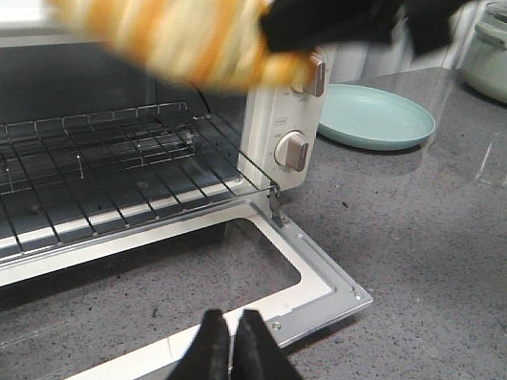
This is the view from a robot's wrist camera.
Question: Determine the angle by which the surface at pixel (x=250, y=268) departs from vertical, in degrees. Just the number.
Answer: 88

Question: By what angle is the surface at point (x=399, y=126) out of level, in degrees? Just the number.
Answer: 2

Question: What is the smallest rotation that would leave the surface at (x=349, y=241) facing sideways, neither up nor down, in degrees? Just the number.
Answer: 90

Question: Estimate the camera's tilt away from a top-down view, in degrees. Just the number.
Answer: 57

